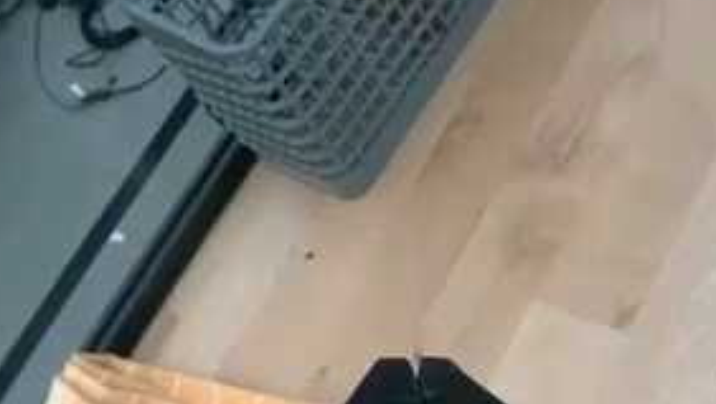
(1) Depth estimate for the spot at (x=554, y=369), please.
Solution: Maybe 14.5 in.
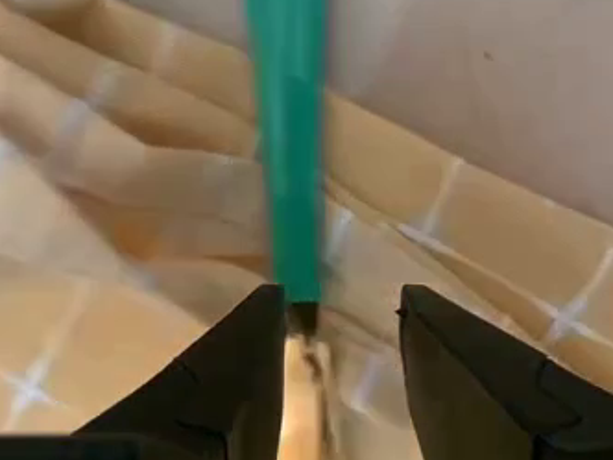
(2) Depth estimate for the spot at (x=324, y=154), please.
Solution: Maybe 4.5 in.
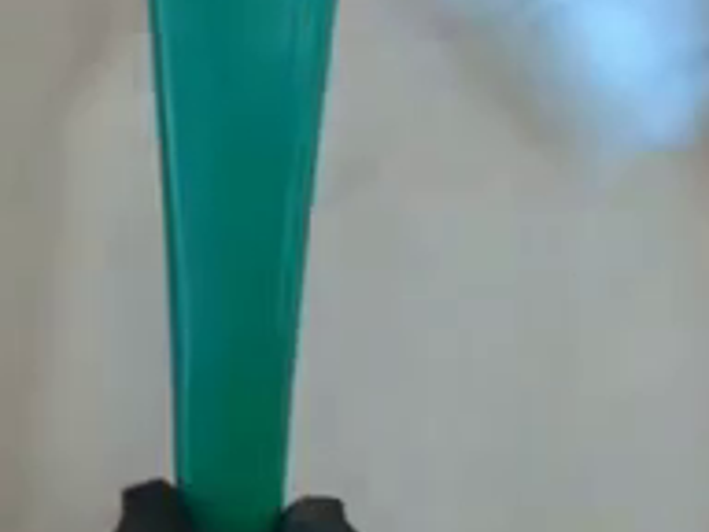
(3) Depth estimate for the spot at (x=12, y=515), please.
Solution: Maybe 6.1 in.
